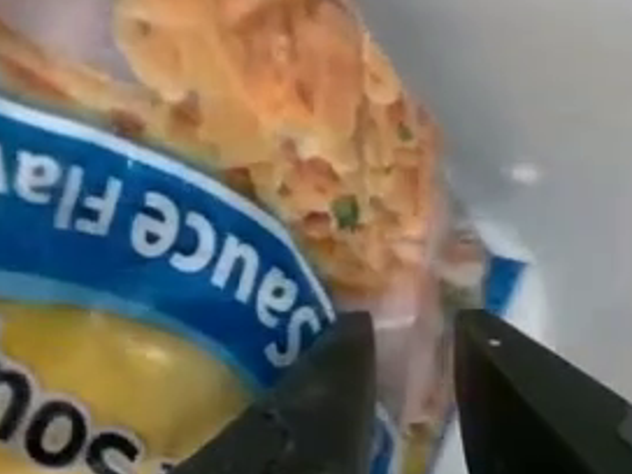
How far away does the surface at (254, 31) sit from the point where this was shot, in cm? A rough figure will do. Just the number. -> 12
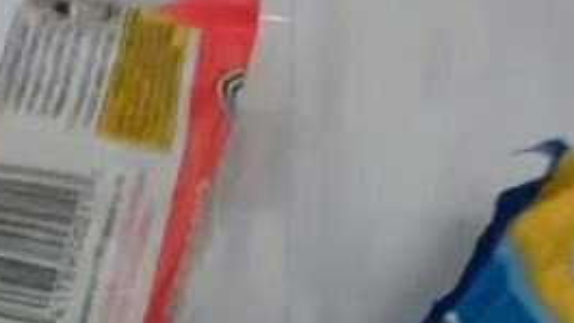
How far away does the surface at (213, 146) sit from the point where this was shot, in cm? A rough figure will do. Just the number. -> 14
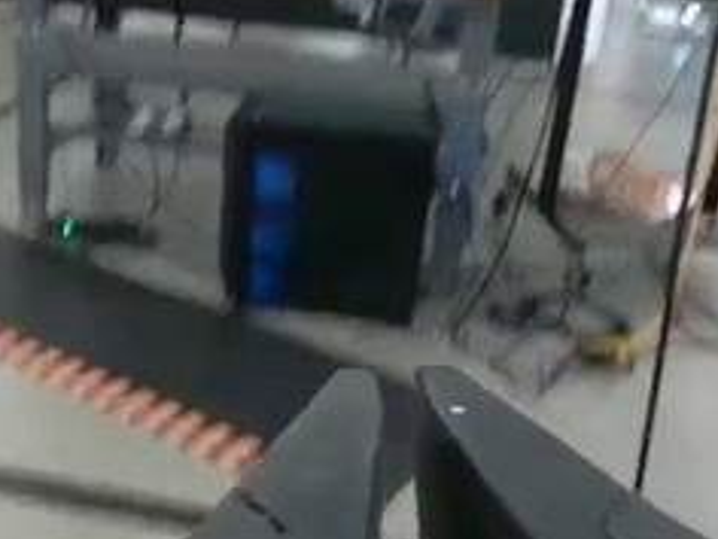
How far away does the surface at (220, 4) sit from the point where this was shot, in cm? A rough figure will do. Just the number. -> 305
